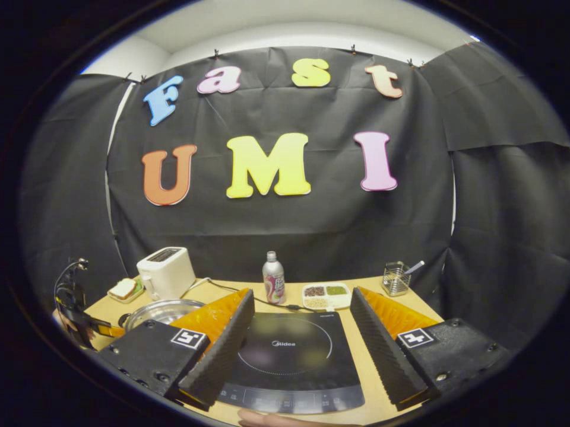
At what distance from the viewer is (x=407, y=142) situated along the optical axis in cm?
71.4

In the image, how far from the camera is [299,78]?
0.742m

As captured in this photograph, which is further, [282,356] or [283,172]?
[283,172]

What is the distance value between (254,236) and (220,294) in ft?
1.052

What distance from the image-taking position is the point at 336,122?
749mm

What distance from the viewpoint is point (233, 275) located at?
870 millimetres

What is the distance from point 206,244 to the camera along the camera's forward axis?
851mm

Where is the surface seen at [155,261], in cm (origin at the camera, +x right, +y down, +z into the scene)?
(-47.7, 19.1, 56.2)

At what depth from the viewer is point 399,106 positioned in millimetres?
689

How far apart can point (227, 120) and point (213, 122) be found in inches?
2.79

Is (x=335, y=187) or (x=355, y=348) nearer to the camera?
(x=355, y=348)

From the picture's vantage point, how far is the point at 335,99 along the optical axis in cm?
73.7

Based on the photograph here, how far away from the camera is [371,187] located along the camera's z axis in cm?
75.7

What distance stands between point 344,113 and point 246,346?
1.010 meters

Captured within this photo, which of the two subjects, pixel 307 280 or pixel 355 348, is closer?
pixel 355 348

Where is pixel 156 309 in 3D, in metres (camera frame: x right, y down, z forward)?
(-0.359, 0.291, 0.368)

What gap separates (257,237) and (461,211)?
99.3 cm

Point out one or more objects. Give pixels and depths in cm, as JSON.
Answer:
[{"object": "black induction cooktop", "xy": [293, 362], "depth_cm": 26.6}, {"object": "divided dish", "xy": [325, 295], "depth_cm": 58.8}, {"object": "bottle", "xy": [274, 286], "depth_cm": 56.4}, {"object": "pot", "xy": [162, 311], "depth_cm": 37.8}]
